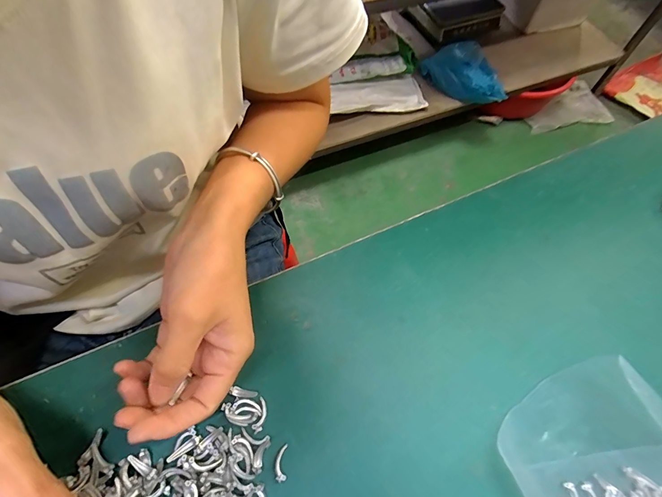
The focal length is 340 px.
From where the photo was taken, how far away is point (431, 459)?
8.92 inches

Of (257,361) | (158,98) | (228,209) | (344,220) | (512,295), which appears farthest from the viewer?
(344,220)

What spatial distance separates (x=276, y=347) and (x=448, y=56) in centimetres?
118.0

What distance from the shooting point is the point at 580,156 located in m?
0.350

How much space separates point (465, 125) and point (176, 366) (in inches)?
56.46

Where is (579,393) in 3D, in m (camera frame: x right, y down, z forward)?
(0.172, 0.100, 0.238)

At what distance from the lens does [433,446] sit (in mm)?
230

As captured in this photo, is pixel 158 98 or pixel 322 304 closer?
pixel 158 98

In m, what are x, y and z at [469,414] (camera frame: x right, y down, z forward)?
(0.095, 0.115, 0.238)

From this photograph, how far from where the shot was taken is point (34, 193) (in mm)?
194

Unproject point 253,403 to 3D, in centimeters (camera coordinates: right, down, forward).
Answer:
(-5.2, 10.3, 23.0)

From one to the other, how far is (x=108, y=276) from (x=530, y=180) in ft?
1.331

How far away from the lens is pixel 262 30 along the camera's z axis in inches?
8.65

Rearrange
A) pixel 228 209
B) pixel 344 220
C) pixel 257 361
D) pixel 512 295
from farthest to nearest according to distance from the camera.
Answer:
1. pixel 344 220
2. pixel 512 295
3. pixel 257 361
4. pixel 228 209

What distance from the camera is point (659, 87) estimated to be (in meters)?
1.301

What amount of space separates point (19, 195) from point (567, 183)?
428 millimetres

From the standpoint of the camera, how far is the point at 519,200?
0.325 m

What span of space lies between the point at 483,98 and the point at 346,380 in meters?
1.084

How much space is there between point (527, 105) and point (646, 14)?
1104mm

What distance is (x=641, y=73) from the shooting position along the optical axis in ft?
4.667

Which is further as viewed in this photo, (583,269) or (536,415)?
(583,269)

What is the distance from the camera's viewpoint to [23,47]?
6.01 inches

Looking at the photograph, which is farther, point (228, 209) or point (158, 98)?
point (228, 209)
